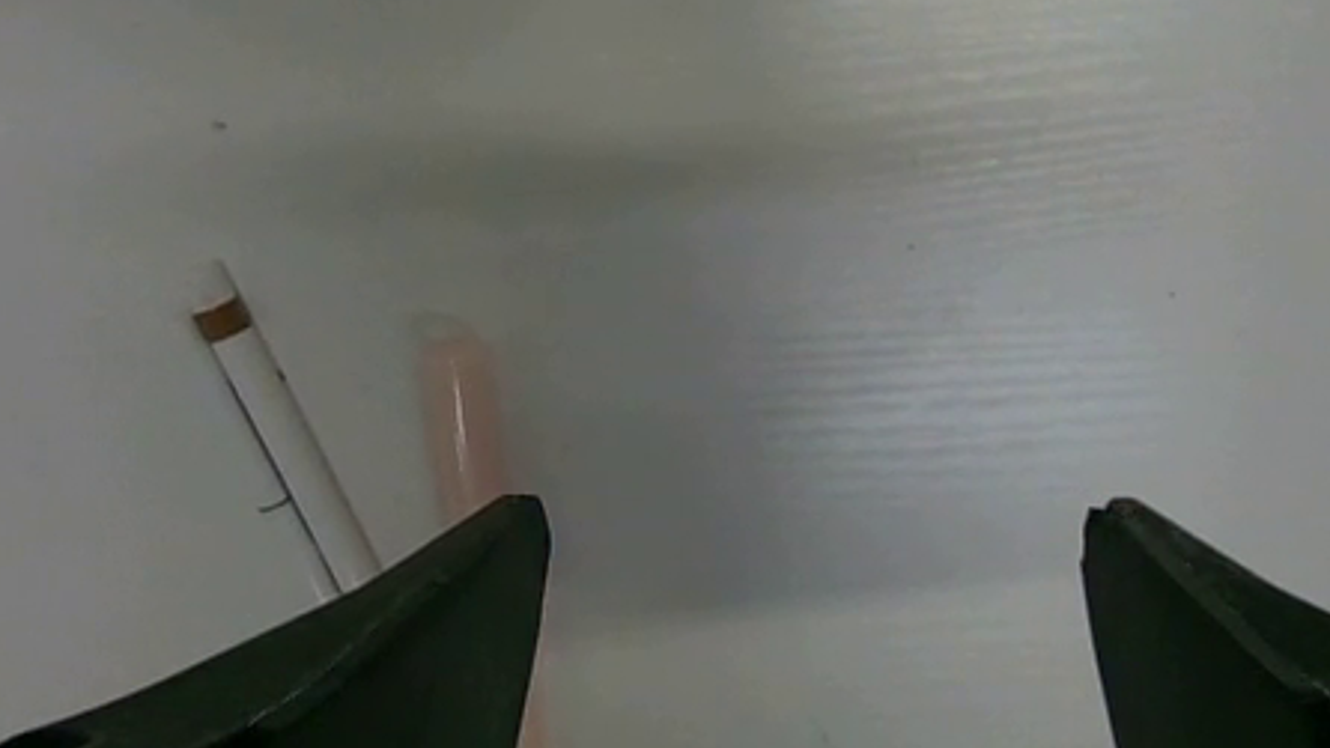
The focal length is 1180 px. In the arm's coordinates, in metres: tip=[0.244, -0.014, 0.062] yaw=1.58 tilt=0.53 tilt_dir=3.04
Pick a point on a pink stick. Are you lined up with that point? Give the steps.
Pink stick: pixel (457, 365)
Going straight down, the gripper lands at: (788, 318)
Offset right in the picture: about -0.063 m
Offset up in the picture: about -0.007 m
Picture right, in the arm's axes = (cos(yaw), sin(yaw)) = (cos(1.58), sin(1.58)) = (-0.009, 1.000)
Picture up, in the arm's axes = (-sin(yaw), cos(yaw)) = (-1.000, -0.009)
Move = offset right * picture right + offset up * picture up = -0.063 * (-0.009, 1.000) + (-0.007) * (-1.000, -0.009) = (0.008, -0.063) m
Goal = tip + move = (0.244, -0.014) + (0.008, -0.063) = (0.252, -0.077) m
Distance to move = sqrt(0.008^2 + (-0.063)^2) = 0.064 m
Lined up (within 0.02 m)? 0.064 >= 0.02, so no
